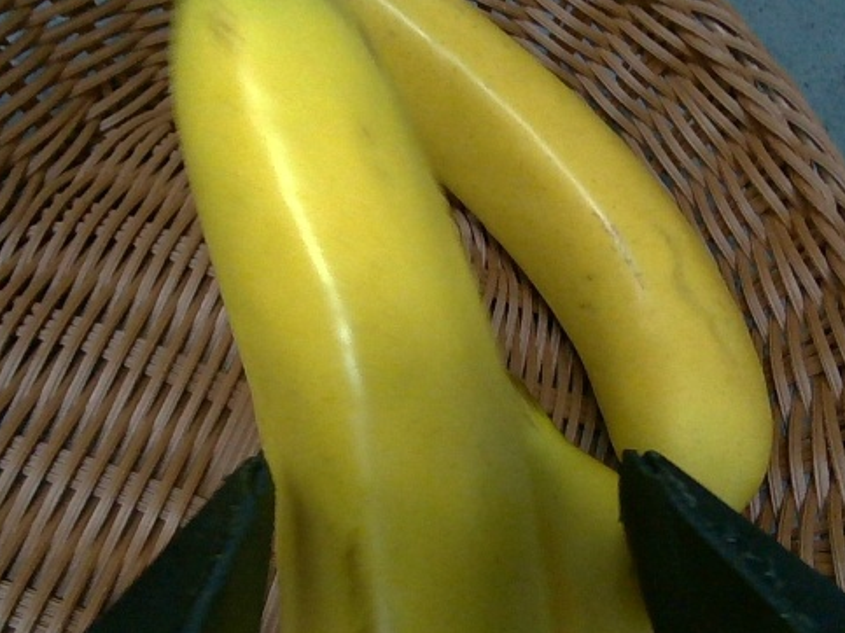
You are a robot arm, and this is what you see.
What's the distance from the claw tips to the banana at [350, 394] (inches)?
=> Estimated at 0.6 inches.
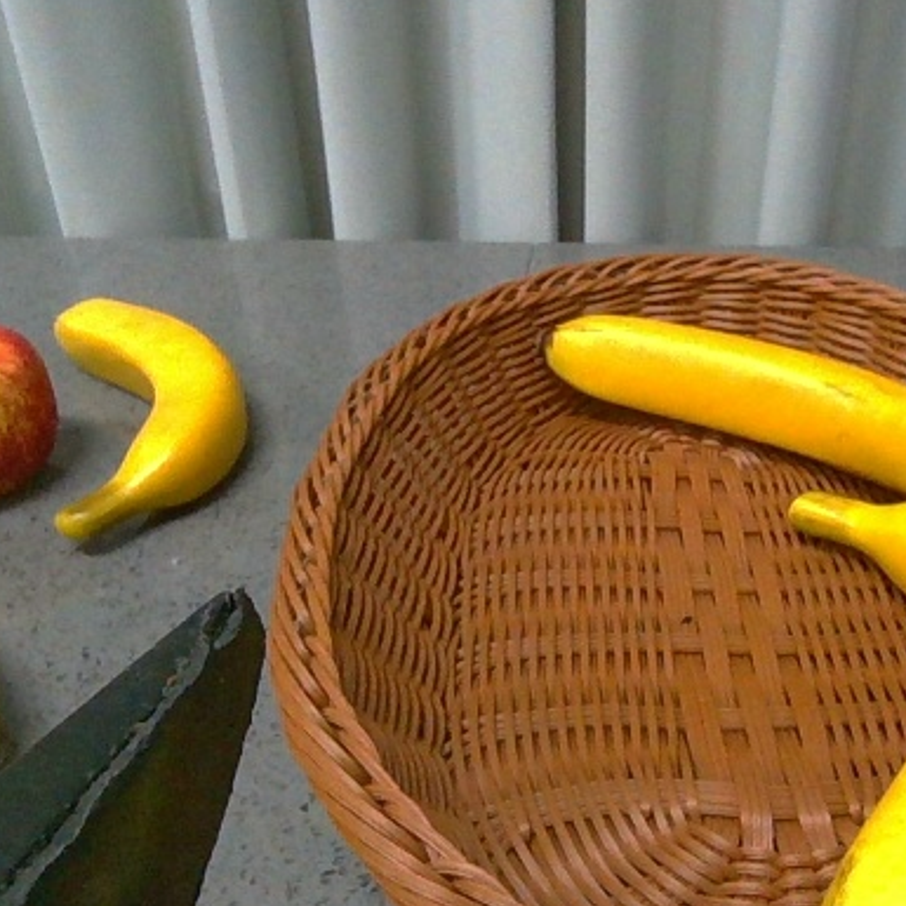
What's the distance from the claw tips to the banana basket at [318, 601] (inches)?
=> Estimated at 6.0 inches.
